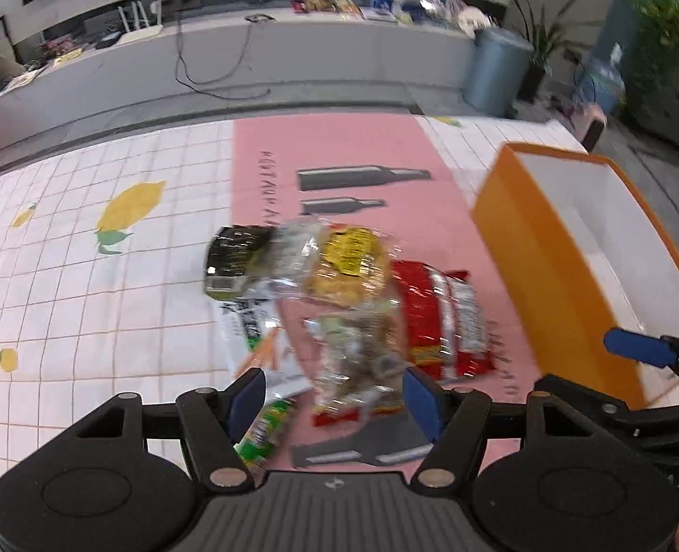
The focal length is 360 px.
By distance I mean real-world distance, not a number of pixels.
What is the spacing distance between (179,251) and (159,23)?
56.72 inches

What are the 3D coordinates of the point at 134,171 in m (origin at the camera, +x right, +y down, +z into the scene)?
(-0.282, -0.148, 0.419)

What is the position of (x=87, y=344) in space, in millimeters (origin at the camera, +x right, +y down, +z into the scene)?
(-248, 64, 281)

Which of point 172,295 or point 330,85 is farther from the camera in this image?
point 330,85

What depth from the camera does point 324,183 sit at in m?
0.420

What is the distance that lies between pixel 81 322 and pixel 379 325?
11.63 inches

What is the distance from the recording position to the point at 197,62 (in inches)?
46.34

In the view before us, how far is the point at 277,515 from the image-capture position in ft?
0.165

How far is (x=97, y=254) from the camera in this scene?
0.339 metres

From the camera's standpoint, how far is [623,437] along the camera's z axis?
0.315 feet

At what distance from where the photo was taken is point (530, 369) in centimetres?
30.7

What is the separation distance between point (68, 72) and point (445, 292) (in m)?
1.678

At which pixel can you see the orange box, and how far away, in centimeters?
(544,257), 29.4 centimeters

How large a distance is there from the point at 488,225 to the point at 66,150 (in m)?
1.550

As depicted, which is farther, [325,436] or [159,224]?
[159,224]

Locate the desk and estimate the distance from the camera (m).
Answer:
(70, 282), 0.316 m

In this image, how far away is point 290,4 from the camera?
1.293 meters

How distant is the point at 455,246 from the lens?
385 millimetres

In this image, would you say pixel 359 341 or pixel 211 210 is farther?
pixel 211 210
